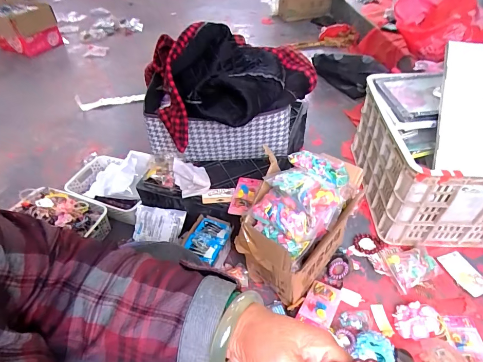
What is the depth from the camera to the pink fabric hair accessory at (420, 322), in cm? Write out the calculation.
Edge pixels: (393, 320), (440, 320)
True size across the view ≈ 11.5 cm
Size in the image = 440 − 393 = 47 px
Focal length ≈ 310 px
Depth = focal length × true size / size in the image = 310 × 11.5 / 47 = 75.9 cm
